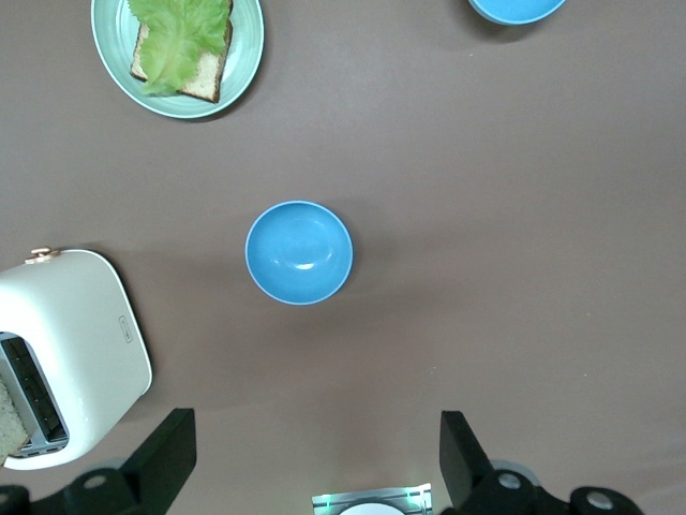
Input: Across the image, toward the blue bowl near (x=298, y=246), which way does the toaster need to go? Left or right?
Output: right
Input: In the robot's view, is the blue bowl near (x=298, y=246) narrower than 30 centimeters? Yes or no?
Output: yes
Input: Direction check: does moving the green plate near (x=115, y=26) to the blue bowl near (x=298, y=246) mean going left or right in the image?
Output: right
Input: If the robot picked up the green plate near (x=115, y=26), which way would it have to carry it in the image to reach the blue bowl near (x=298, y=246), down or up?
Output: down
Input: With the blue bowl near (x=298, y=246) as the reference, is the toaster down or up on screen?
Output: down
